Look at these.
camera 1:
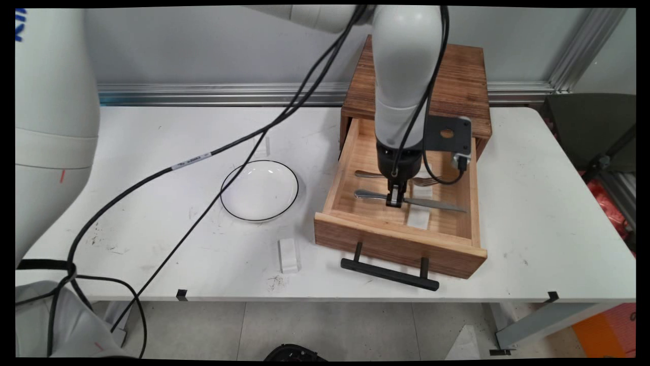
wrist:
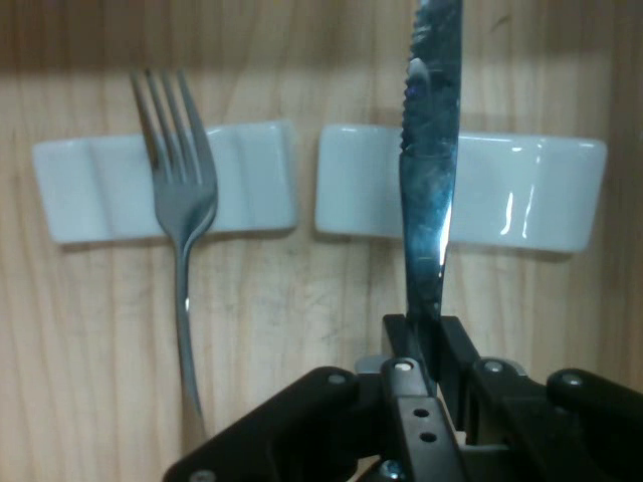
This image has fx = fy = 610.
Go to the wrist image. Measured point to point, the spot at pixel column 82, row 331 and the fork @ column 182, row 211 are 8cm apart.
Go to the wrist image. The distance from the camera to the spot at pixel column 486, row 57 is 25cm.
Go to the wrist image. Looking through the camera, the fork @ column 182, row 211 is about 26cm away.
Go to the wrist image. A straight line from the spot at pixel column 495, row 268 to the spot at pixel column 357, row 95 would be 9cm long.
